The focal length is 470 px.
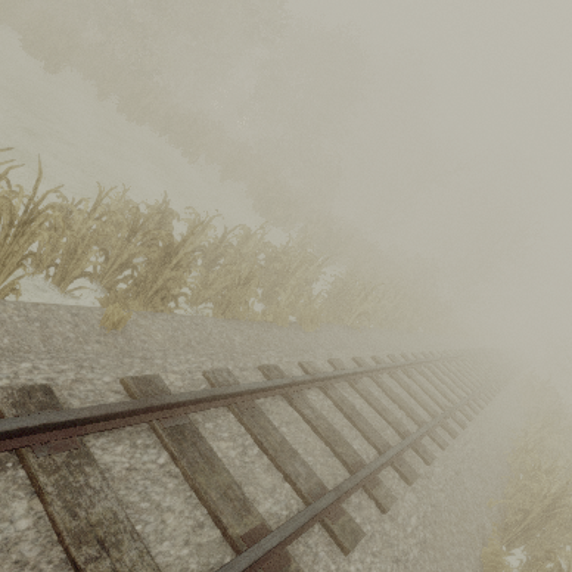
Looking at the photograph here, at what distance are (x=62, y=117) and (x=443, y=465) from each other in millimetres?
14721

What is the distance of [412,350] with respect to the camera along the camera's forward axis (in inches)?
585

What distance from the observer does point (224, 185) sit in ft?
75.6

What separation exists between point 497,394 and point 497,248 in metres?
29.7

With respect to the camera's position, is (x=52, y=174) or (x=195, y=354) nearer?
(x=195, y=354)

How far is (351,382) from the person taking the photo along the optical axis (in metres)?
8.65

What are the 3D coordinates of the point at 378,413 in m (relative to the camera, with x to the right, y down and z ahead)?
(1.66, 2.22, 8.35)

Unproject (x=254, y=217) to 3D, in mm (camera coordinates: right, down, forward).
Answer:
(-1343, -3168, 21371)

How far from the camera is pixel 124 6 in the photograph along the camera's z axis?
77.6ft

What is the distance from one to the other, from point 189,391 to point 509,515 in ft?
25.3

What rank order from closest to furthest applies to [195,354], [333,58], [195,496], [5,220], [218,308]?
1. [195,496]
2. [5,220]
3. [195,354]
4. [218,308]
5. [333,58]

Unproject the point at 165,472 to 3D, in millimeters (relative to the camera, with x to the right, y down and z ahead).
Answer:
(-989, 1554, 4113)

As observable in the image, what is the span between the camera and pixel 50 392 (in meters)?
3.96

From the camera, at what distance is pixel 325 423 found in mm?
6592

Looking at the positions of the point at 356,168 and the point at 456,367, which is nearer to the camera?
the point at 456,367

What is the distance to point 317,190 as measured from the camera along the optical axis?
103 ft

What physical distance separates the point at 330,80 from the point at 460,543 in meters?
30.7

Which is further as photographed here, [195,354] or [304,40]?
[304,40]

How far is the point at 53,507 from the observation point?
319cm

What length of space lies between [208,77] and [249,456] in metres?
30.1

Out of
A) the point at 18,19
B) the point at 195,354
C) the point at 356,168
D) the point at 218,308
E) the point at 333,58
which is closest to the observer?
the point at 195,354
